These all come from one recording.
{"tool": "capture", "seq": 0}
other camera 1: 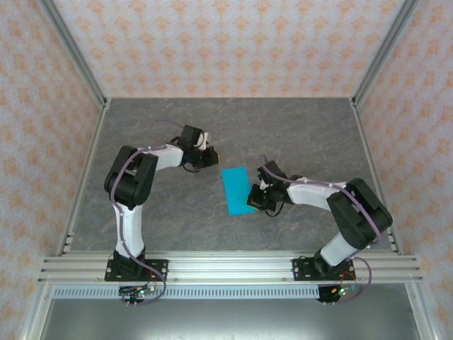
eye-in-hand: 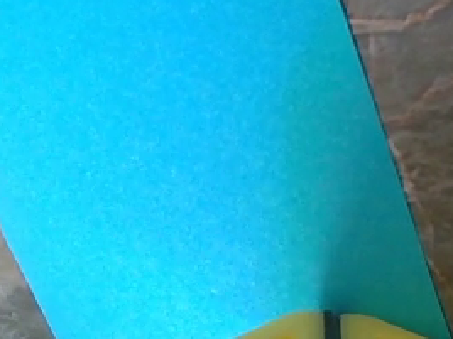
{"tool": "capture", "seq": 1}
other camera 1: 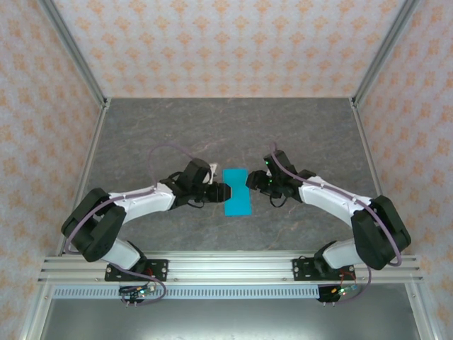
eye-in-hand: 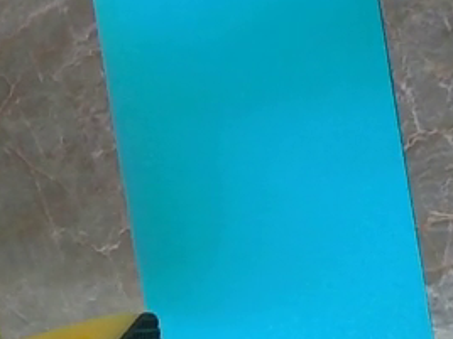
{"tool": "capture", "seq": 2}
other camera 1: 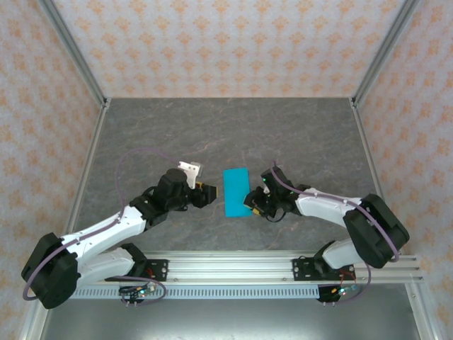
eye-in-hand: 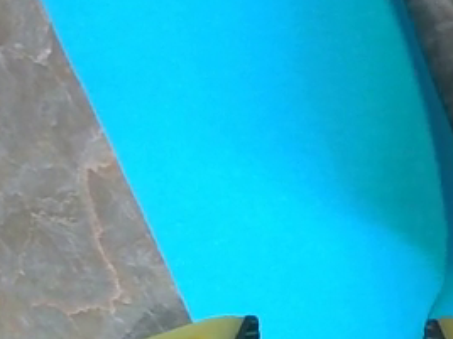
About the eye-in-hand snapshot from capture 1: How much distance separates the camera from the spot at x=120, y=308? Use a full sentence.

The camera sees the spot at x=120, y=308 at a depth of 23.1cm.

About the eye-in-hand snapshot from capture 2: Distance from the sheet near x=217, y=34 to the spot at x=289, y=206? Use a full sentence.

The distance of the spot at x=289, y=206 from the sheet near x=217, y=34 is about 3.5cm.

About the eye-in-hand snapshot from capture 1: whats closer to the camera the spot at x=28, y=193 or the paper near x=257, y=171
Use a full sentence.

Between the spot at x=28, y=193 and the paper near x=257, y=171, the one closer to the camera is the paper near x=257, y=171.

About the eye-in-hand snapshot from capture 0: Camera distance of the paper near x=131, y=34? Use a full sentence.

The paper near x=131, y=34 sits 9.2cm from the camera.

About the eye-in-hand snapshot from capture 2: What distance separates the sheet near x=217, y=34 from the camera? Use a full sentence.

The distance between the camera and the sheet near x=217, y=34 comes out to 11.9cm.

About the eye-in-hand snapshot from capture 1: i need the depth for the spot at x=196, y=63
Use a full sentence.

The spot at x=196, y=63 appears at a camera distance of 18.6cm.

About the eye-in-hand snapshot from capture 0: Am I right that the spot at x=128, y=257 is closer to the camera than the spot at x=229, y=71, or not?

No.

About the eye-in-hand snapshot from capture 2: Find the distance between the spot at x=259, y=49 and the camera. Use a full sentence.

Relative to the camera, the spot at x=259, y=49 sits at a depth of 11.2cm.

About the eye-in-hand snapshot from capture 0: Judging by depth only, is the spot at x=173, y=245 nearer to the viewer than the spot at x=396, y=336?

No.

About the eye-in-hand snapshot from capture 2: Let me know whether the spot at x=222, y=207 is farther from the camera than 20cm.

No.

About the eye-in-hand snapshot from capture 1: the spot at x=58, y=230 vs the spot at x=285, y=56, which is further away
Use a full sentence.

As for the spot at x=58, y=230 and the spot at x=285, y=56, the farther away is the spot at x=58, y=230.

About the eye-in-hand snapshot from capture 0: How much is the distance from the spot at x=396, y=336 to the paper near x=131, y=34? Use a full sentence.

The real-world distance between the spot at x=396, y=336 and the paper near x=131, y=34 is approximately 5.3cm.

